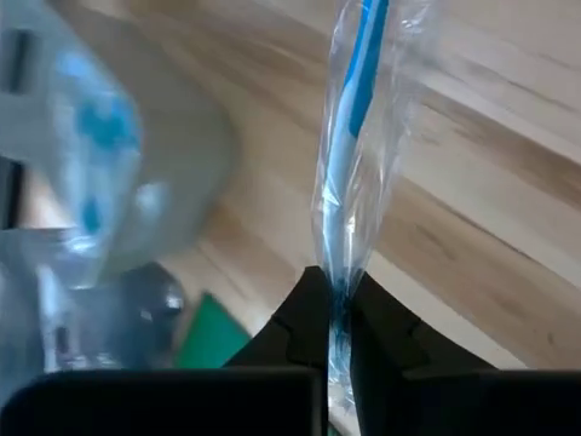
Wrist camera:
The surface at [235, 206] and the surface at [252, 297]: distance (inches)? 2.6 in
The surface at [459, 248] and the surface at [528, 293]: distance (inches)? 1.4 in
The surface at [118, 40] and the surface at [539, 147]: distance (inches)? 10.9 in
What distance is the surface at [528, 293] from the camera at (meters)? 0.175 m
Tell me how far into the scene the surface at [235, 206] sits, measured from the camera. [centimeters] 28.0 cm
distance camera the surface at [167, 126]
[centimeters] 22.0 cm
